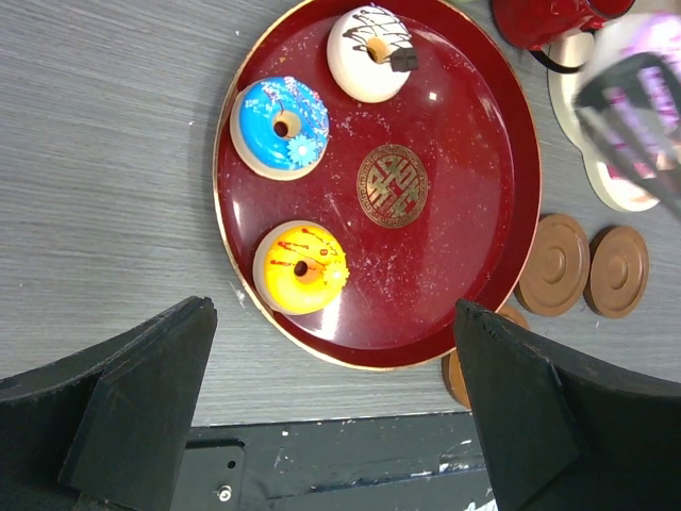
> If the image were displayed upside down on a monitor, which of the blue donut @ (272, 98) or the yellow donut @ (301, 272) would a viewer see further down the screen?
The blue donut.
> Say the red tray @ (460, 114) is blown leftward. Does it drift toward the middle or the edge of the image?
The middle.
